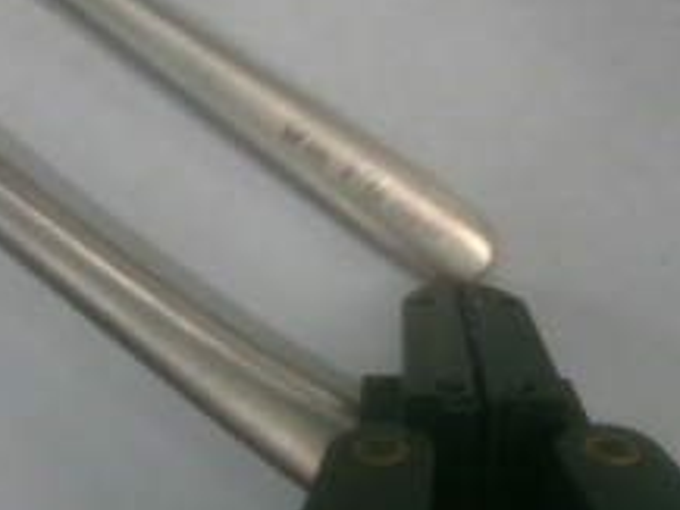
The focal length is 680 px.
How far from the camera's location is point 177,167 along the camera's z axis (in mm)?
117

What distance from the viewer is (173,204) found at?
4.58 inches

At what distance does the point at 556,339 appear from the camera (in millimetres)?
108

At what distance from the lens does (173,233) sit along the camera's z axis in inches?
4.58

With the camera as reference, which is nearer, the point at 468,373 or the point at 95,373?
the point at 468,373

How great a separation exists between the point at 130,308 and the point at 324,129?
0.144 ft

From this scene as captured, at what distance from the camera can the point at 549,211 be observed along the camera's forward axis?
0.359 feet

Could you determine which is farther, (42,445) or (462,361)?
(42,445)

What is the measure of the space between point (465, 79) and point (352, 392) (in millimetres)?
55

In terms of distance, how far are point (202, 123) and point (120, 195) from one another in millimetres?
18

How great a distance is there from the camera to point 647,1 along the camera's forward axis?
0.359ft

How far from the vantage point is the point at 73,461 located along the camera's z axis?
117mm

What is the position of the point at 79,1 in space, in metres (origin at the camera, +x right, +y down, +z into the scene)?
(-0.043, -0.042, 0.119)

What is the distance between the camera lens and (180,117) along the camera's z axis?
0.117 metres

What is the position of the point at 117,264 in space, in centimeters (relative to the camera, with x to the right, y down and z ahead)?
(-3.7, 0.2, 11.7)

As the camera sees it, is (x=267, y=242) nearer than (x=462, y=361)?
No

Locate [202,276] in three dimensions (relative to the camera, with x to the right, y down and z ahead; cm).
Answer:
(-2.3, 0.4, 11.6)

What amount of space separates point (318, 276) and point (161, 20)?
50 mm

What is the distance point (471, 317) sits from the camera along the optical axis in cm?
8.6

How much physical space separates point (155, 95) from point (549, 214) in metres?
0.068

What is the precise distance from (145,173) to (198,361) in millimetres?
33
